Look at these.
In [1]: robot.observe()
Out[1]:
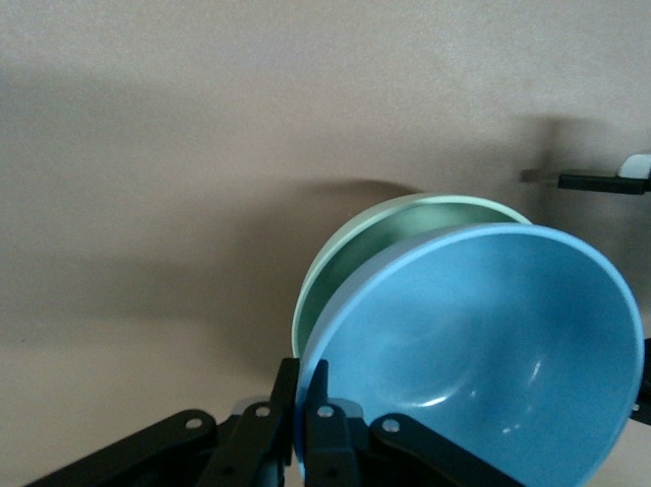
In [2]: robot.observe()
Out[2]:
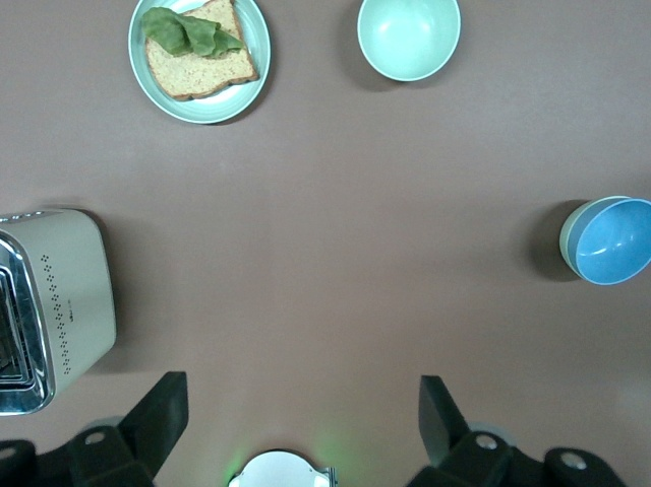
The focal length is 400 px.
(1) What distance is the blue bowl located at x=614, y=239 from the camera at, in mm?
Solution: 605mm
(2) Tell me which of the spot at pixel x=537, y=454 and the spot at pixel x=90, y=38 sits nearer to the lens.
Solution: the spot at pixel x=90, y=38
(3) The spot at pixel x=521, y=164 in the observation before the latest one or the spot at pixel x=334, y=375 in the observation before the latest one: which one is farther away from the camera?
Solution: the spot at pixel x=521, y=164 in the observation before the latest one
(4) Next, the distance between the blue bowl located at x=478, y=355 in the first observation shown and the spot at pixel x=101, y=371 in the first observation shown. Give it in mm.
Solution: 218mm
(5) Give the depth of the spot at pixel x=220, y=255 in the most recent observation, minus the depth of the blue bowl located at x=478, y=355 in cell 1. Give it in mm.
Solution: 445mm
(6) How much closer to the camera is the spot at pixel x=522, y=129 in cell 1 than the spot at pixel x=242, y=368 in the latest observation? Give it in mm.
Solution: 474mm
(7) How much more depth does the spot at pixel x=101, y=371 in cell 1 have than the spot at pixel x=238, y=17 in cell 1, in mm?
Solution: 62mm
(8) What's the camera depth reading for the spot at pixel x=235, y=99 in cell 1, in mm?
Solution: 189mm
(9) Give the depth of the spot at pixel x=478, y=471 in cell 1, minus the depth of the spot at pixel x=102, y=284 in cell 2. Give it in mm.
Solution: -518mm
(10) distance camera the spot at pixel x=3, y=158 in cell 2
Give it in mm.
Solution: 605mm
